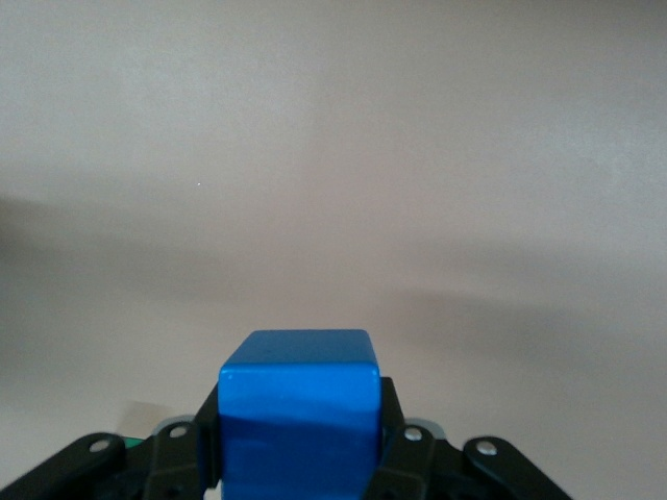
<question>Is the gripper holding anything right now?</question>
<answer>Yes, a blue block</answer>
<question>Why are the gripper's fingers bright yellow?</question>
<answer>They aren't yellow; they're black.</answer>
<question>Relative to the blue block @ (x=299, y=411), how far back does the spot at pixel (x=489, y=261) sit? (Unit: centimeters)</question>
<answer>29.3 cm, approximately.</answer>
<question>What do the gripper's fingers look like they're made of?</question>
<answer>They look like black plastic or metal parts with silvery screws or pins.</answer>
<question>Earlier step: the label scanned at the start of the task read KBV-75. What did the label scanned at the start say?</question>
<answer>KBV-75</answer>
